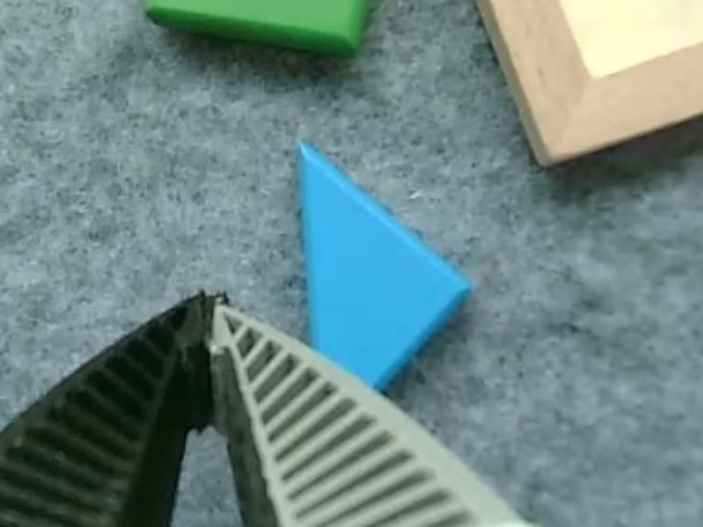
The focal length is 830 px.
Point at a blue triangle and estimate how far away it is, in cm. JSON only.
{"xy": [375, 276], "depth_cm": 12.6}
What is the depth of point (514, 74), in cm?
12.6
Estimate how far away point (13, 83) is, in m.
0.148
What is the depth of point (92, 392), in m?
0.101
